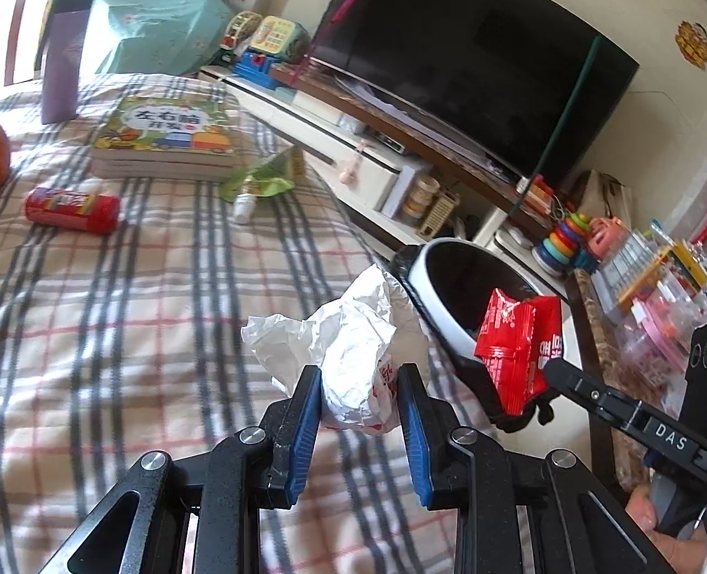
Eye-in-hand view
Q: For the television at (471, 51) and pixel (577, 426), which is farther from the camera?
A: television at (471, 51)
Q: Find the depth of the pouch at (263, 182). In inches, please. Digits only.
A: 11.9
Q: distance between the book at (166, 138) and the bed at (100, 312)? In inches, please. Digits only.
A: 8.7
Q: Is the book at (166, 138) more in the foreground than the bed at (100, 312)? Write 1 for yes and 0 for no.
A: 0
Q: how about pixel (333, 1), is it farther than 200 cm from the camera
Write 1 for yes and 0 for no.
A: 0
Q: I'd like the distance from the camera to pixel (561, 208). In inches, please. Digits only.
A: 41.4
